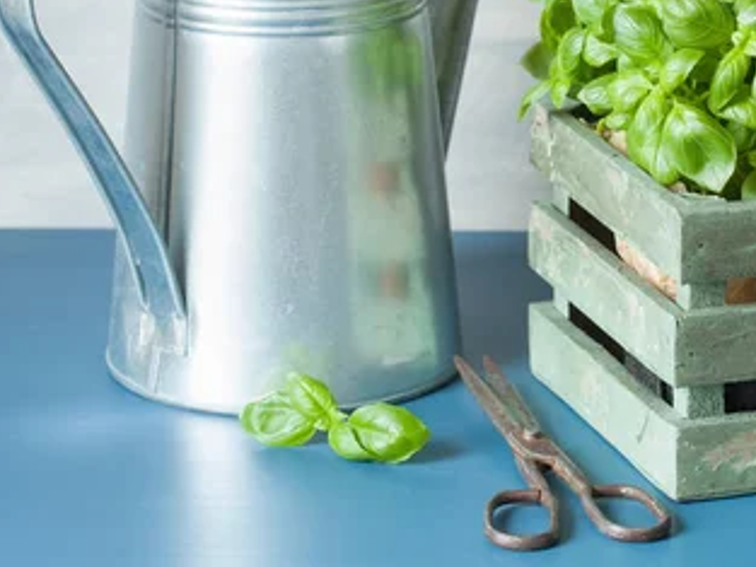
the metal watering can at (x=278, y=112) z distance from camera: 1.27 meters
